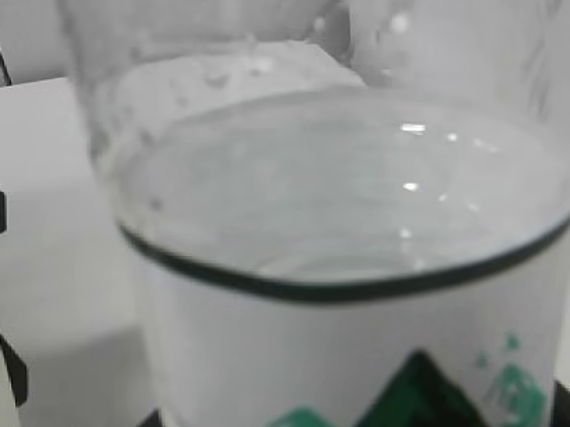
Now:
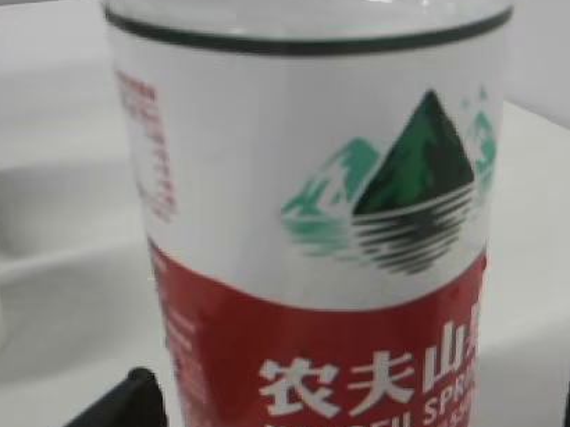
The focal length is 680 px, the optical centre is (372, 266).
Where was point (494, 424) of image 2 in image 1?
out of view
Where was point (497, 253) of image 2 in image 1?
out of view
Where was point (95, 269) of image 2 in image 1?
out of view
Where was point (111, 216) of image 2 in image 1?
out of view
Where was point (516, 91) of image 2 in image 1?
out of view
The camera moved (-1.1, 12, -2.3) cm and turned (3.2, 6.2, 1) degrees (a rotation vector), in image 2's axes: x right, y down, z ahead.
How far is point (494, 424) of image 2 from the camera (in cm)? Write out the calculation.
Same point in image 1: out of view, so can't triangulate
Depth by eye: about 19.9 cm
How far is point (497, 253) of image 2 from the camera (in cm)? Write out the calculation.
Same point in image 1: out of view, so can't triangulate
Depth by eye: about 28.5 cm
